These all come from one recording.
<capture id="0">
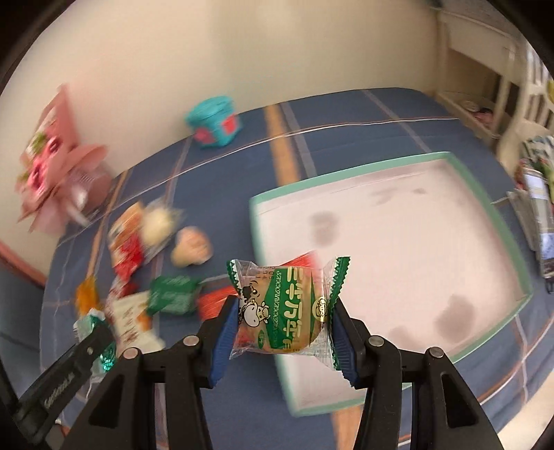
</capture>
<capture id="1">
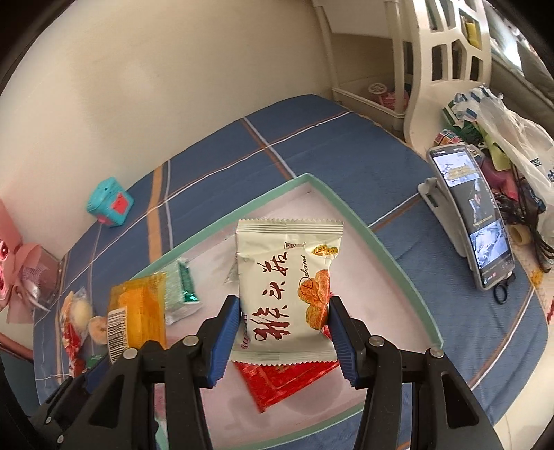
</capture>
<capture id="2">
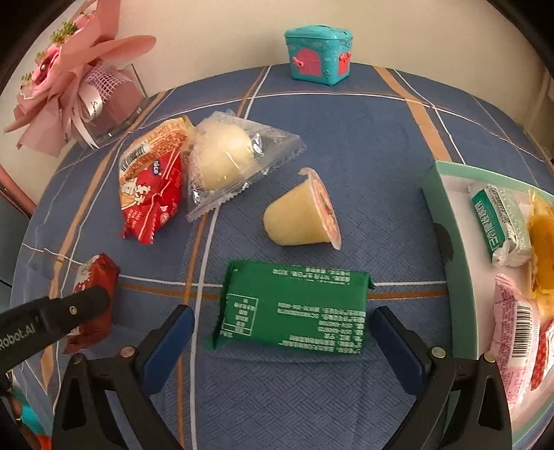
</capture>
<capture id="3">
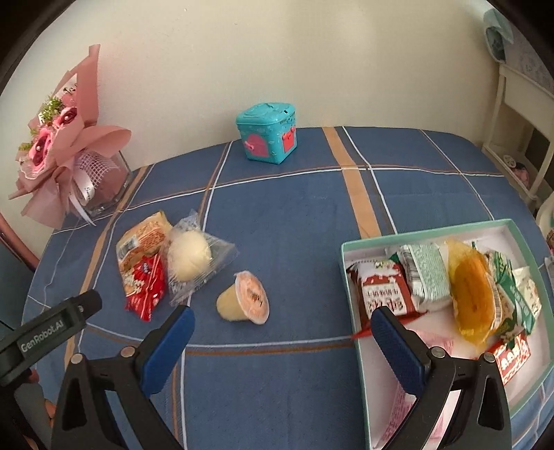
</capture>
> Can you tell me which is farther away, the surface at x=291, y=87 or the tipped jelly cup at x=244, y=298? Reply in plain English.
The surface at x=291, y=87 is further away.
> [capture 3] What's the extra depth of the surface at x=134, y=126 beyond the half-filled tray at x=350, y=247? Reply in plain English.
By about 5.9 in.
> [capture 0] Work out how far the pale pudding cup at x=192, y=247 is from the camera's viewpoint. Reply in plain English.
Roughly 9.3 in.
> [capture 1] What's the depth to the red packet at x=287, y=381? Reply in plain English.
About 5.9 in.
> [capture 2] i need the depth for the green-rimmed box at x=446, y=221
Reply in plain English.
Its depth is about 4.1 in.
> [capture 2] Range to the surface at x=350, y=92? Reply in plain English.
Its depth is about 8.1 in.
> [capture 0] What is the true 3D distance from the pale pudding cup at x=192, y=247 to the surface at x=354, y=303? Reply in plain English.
Straight line: 7.4 in.
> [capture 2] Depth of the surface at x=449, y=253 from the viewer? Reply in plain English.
I'd say 4.0 in.
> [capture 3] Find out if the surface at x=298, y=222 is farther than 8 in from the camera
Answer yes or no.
yes
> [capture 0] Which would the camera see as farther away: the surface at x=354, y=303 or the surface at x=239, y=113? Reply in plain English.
I think the surface at x=239, y=113.
